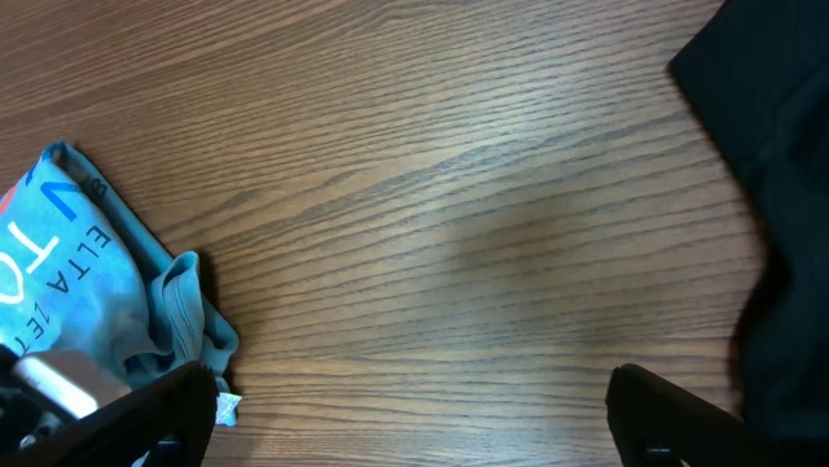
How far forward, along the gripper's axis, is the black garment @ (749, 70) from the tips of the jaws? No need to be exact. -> 139 millimetres
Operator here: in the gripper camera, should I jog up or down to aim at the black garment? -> Up
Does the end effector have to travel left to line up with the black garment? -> No
